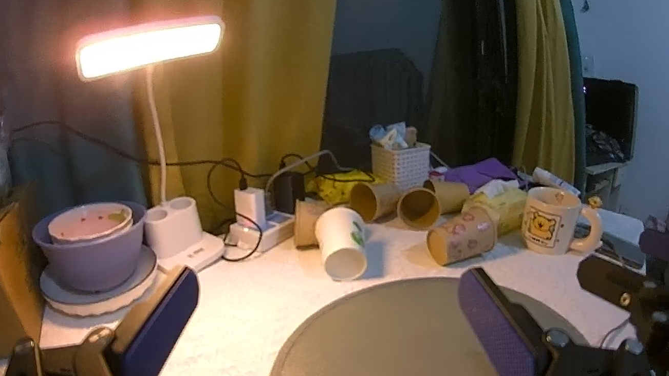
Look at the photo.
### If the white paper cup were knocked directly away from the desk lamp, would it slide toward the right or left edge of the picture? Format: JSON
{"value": "right"}

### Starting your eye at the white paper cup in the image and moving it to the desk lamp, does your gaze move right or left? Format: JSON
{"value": "left"}

